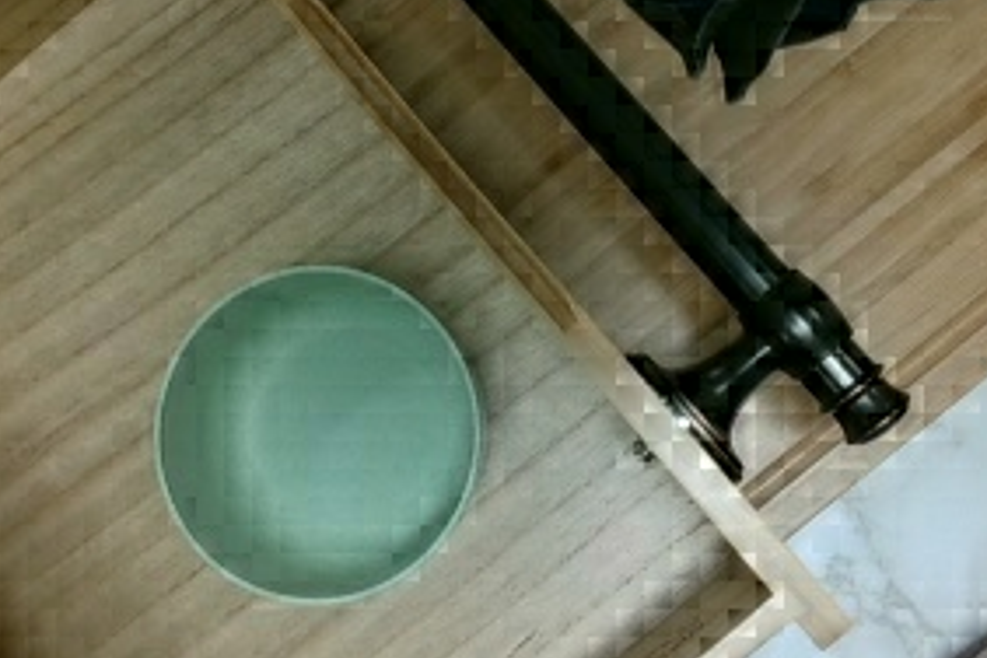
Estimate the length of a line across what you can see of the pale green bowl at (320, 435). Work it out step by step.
Real span ≈ 11.2 cm
Edge pixels: (174, 507), (462, 363)
Apparent span = √((462 − 174)² + (507 − 363)²) = 322 px
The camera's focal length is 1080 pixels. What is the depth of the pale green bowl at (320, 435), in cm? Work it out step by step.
Depth = focal length × real span / apparent span = 1080 × 11.2 / 322 = 37.6 cm
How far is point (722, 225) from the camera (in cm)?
35.1
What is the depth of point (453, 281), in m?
0.414
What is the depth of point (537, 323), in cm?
40.9
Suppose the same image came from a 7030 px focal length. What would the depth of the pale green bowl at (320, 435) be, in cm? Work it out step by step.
Depth = focal length × real span / apparent span = 7030 × 11.2 / 322 = 244.5 cm
